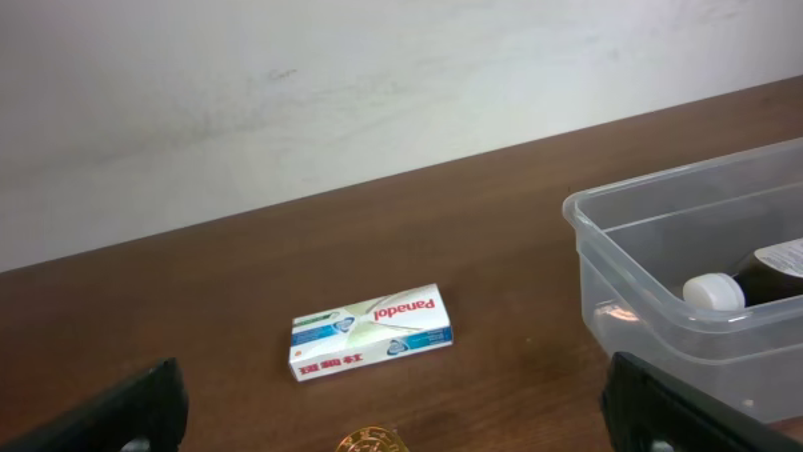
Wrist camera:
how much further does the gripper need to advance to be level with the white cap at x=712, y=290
About 16.2 cm.
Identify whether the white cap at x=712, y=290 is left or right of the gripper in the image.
Right, as far as I can tell.
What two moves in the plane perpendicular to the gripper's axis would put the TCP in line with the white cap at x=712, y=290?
The gripper should go 20.5 cm to the right and 8.9 cm down.
